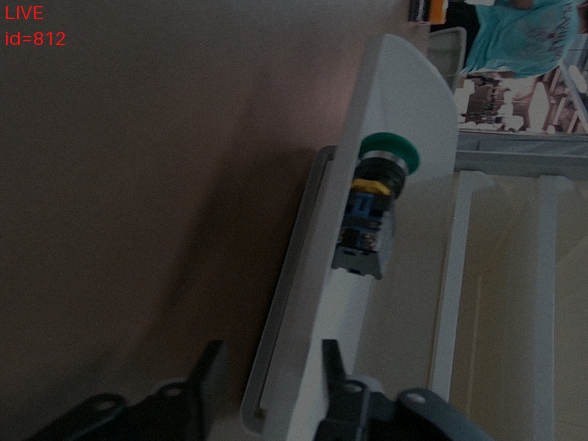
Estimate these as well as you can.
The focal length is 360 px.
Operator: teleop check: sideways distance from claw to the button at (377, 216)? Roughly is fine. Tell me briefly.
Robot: For the button at (377, 216): 5 centimeters right.
